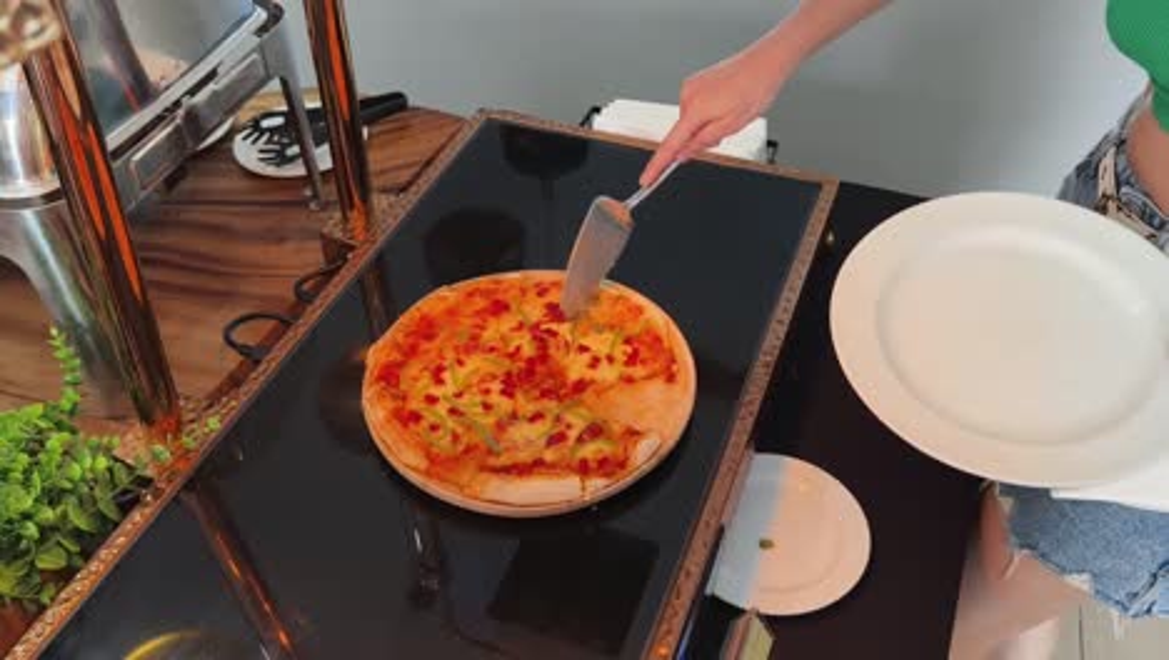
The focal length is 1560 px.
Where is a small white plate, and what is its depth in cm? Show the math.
Position in the image: (790, 541)
Edge pixels: (748, 608), (828, 473)
Span in pixels = sqrt((828 - 748)^2 + (608 - 473)^2) = 157 px
True span: about 15.0 cm
Depth = focal length * true span / span in pixels = 1560 * 15.0 / 157 = 149.0 cm
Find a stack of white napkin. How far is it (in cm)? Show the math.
Position in the image: (665, 118)
Edge pixels: (598, 113), (765, 146)
Span in pixels = sqrt((765 - 598)^2 + (146 - 113)^2) = 170 px
True span: about 20.3 cm
Depth = focal length * true span / span in pixels = 1560 * 20.3 / 170 = 186.3 cm
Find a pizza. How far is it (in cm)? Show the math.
Position in the image: (528, 393)
Edge pixels: (363, 398), (693, 386)
Span in pixels = sqrt((693 - 363)^2 + (398 - 386)^2) = 330 px
True span: about 29.5 cm
Depth = focal length * true span / span in pixels = 1560 * 29.5 / 330 = 139.5 cm
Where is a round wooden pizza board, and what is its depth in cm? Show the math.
Position in the image: (585, 493)
Edge pixels: (405, 478), (695, 368)
Span in pixels = sqrt((695 - 405)^2 + (478 - 368)^2) = 310 px
True span: about 26.0 cm
Depth = focal length * true span / span in pixels = 1560 * 26.0 / 310 = 130.8 cm
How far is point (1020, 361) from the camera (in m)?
1.41
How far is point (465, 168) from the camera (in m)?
1.64
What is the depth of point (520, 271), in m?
1.52
